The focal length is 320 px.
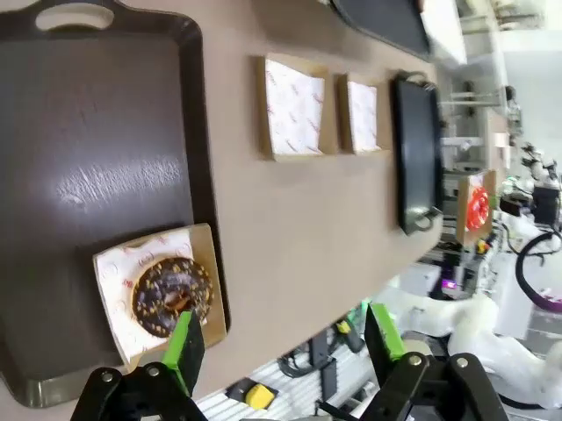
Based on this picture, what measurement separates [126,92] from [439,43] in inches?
43.82

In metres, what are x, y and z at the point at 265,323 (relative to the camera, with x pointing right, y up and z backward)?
(-0.023, -0.163, -0.460)

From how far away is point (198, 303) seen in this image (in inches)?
13.31

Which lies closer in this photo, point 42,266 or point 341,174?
point 42,266

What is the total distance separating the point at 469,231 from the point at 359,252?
230 millimetres

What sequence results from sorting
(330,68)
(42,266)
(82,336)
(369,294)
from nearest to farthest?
(42,266) < (82,336) < (330,68) < (369,294)

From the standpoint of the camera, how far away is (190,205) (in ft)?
1.167

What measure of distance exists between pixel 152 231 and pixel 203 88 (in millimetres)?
166

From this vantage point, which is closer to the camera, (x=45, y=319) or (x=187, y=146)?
(x=45, y=319)

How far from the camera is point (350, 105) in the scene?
1.672 ft

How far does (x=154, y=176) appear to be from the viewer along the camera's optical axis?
32.3cm

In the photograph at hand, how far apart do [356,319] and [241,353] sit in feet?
1.697

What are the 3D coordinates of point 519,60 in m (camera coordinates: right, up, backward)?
(2.934, 1.905, -2.780)

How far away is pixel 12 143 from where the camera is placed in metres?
0.214

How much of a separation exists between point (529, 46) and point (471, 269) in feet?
9.568

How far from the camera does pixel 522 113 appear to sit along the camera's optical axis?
2.979m

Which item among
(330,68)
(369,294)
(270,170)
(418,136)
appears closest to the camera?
(270,170)

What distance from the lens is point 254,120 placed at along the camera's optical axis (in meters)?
0.407

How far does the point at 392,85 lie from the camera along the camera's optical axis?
64.8 centimetres

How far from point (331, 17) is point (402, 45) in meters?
0.144

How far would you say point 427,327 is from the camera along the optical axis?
85.2cm

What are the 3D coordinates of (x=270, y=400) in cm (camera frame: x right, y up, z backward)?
(-2.3, -43.4, -65.7)

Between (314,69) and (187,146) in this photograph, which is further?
(314,69)
